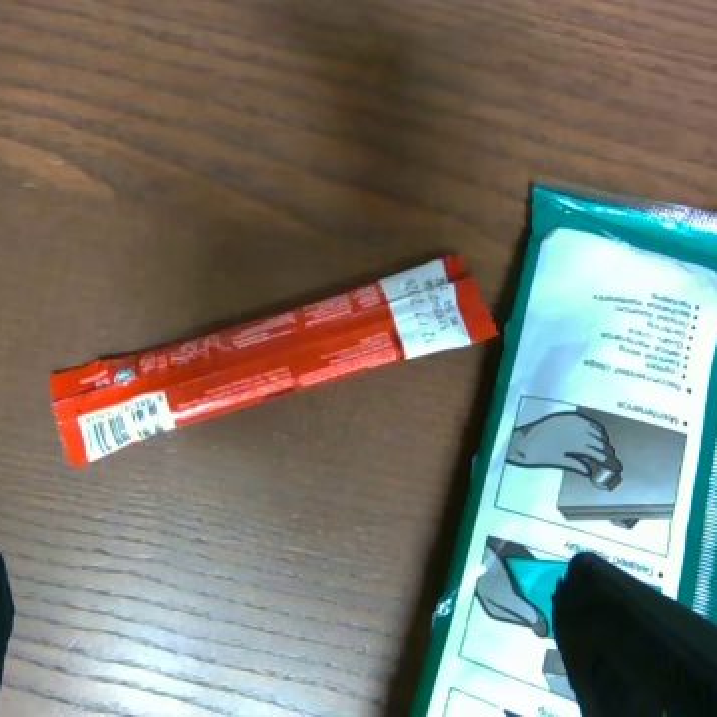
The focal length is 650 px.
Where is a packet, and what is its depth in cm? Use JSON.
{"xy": [696, 455], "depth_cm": 19.8}
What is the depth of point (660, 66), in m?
0.252
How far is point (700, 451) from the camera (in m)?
0.198
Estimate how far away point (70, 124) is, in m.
0.244
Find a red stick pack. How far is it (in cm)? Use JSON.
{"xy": [128, 397], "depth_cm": 22.9}
